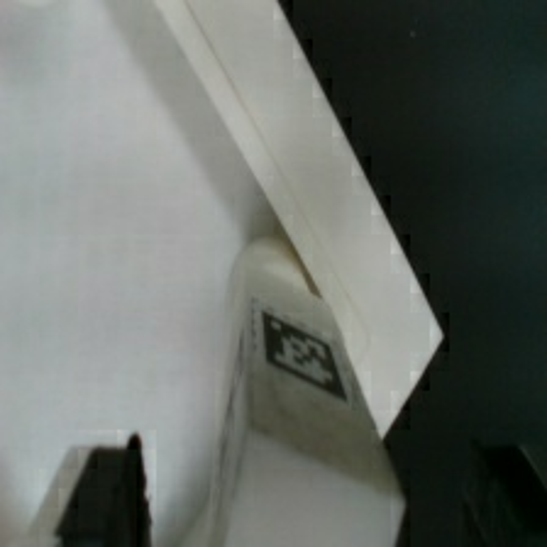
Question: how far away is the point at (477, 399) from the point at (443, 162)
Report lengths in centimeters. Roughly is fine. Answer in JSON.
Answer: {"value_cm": 7}

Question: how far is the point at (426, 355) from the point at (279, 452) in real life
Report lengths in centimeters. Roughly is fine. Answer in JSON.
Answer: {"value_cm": 9}

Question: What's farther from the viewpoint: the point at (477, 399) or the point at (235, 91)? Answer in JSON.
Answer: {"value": "point at (477, 399)"}

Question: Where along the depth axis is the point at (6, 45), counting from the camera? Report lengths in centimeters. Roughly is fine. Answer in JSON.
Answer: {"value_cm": 14}

